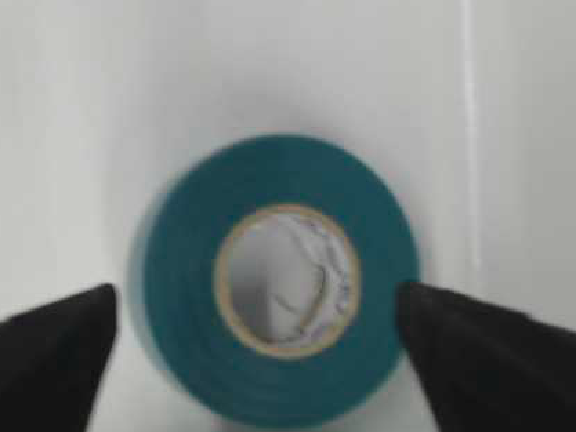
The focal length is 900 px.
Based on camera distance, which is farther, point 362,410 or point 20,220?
point 362,410

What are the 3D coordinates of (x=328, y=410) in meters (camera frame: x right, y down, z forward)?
(0.010, 0.047, 0.217)

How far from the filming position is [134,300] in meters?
0.22

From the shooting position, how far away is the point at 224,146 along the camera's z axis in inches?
9.29

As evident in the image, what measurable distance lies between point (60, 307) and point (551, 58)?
18.1cm

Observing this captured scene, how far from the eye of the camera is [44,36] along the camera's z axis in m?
0.22

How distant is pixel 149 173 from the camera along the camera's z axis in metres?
0.23

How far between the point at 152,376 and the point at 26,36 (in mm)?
90

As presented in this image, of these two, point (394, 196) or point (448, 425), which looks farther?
point (394, 196)

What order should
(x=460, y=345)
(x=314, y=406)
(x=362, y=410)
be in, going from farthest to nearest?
1. (x=362, y=410)
2. (x=314, y=406)
3. (x=460, y=345)

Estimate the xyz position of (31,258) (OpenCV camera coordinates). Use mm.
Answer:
(-63, 10, 216)

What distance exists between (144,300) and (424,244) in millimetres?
87

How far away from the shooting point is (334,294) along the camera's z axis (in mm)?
228

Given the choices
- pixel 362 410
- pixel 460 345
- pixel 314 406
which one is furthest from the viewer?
pixel 362 410

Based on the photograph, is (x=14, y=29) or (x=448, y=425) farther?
(x=14, y=29)

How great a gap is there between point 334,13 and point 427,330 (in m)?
0.13

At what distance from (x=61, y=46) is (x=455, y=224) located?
11.8 centimetres

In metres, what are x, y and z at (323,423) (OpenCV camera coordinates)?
(0.009, 0.050, 0.216)

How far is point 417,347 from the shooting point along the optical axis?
0.520 feet

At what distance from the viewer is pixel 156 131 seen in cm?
23.0

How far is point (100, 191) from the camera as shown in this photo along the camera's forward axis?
224mm

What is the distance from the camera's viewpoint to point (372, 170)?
22.9 cm

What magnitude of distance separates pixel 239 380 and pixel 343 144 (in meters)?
0.07
